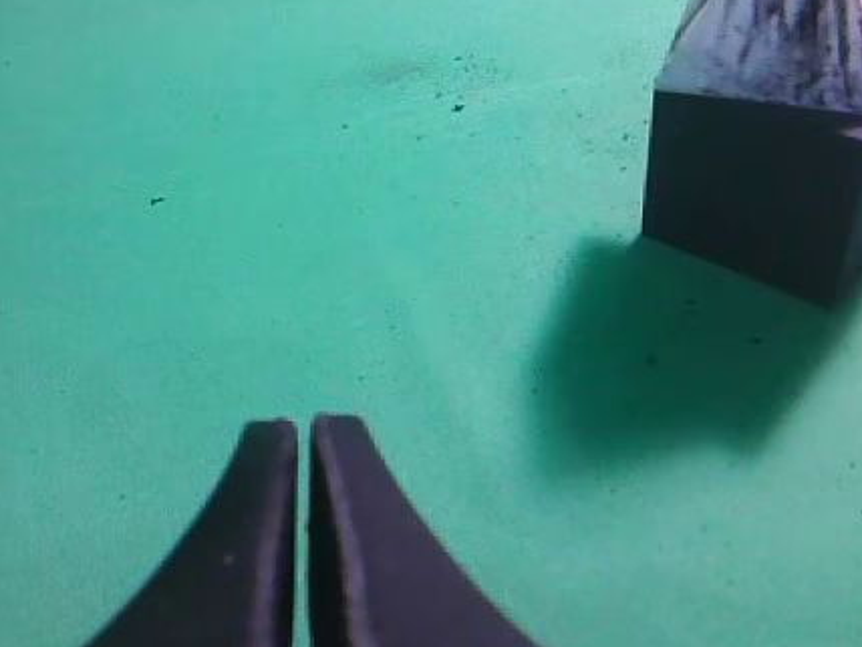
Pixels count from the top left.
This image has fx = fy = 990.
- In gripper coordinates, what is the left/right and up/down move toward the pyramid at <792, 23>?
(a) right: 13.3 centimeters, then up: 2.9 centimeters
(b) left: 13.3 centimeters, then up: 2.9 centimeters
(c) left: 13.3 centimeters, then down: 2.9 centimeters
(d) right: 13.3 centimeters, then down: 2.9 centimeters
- a
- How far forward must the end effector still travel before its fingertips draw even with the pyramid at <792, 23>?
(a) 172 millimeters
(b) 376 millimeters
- a
